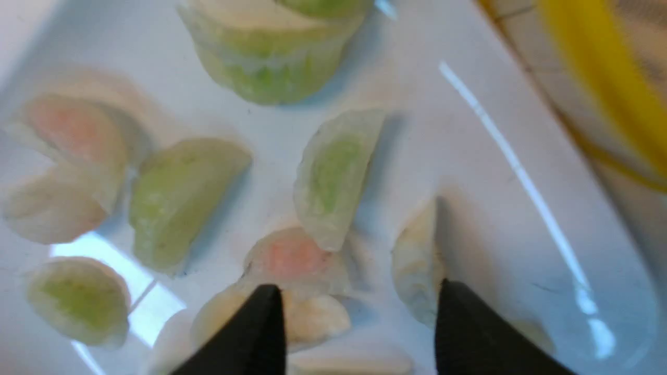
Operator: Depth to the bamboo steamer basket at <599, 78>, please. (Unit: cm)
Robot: 10.7 centimetres.
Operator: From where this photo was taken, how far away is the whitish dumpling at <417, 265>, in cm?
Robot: 18.0 centimetres.
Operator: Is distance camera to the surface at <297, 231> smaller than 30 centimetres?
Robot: Yep.
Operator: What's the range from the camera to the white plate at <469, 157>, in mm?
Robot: 173 millimetres.
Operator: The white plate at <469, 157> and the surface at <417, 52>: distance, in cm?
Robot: 4.3 centimetres.
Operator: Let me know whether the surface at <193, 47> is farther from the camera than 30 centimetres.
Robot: Nope.
